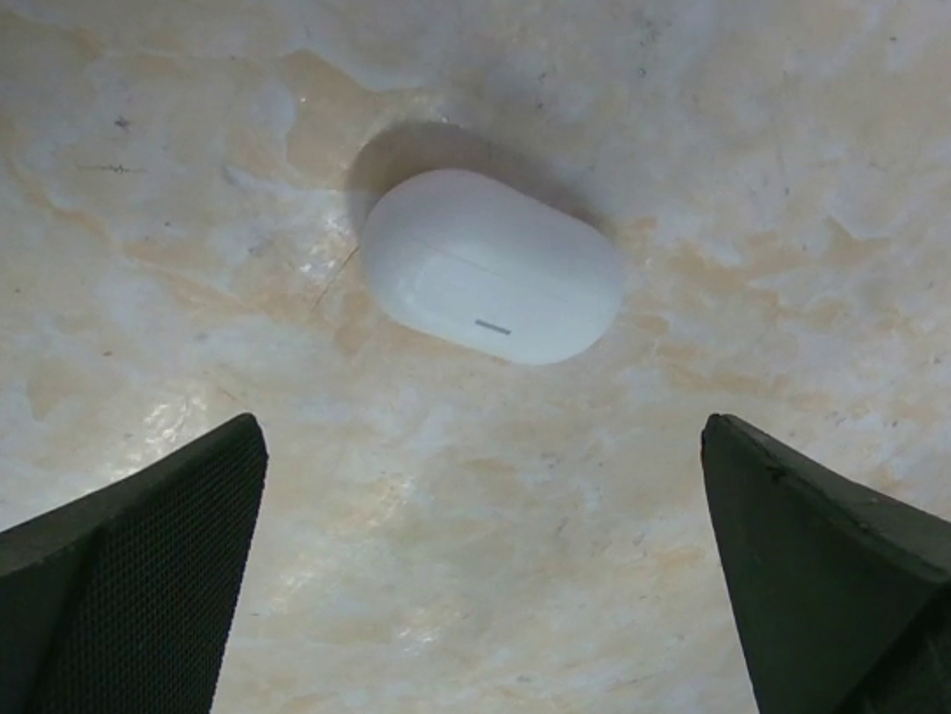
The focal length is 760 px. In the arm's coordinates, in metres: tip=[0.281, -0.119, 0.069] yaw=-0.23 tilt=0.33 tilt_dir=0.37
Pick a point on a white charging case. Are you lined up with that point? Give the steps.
White charging case: pixel (493, 272)
Going straight down, the gripper lands at: (443, 332)
Gap right in the image ≈ 0.012 m
Gap up in the image ≈ 0.015 m
Image right, in the arm's axes = (cos(yaw), sin(yaw)) = (cos(-0.23), sin(-0.23)) = (0.974, -0.228)
Image up, in the arm's axes = (-sin(yaw), cos(yaw)) = (0.228, 0.974)
Move = gap right * image right + gap up * image up = 0.012 * (0.974, -0.228) + 0.015 * (0.228, 0.974) = (0.015, 0.012) m
Target = tip + move = (0.281, -0.119) + (0.015, 0.012) = (0.296, -0.107) m
Distance to move = sqrt(0.015^2 + 0.012^2) = 0.019 m
Lined up (within 0.02 m)? 0.019 < 0.02, so yes
